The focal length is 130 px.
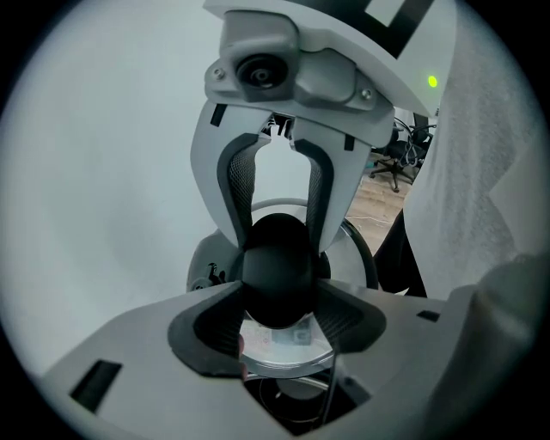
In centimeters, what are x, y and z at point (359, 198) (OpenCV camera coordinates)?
(96.9, -22.4, 133.4)

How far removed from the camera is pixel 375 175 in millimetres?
1480

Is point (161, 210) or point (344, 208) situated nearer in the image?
point (344, 208)

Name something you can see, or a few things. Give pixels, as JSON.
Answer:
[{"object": "shiny lid", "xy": [288, 345]}, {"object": "plain white wall", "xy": [94, 189]}, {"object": "small valve", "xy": [206, 278]}]

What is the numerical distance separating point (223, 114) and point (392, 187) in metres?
1.975

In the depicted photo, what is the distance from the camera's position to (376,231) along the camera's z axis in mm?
1064

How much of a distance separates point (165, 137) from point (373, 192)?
183.9 cm

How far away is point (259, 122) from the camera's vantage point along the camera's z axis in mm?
71

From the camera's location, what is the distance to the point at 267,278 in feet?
0.237

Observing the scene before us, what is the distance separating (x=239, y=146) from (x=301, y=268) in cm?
8.9

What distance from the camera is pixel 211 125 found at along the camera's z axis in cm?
7.3

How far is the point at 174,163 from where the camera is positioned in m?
0.316

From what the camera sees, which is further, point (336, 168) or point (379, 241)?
point (379, 241)

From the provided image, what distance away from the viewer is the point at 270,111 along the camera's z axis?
6.7 centimetres

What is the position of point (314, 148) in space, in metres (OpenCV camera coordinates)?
(0.026, -0.046, 0.077)

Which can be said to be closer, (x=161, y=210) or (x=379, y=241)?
(x=161, y=210)

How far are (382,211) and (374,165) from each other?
85.5 centimetres

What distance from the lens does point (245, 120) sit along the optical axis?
0.071 m
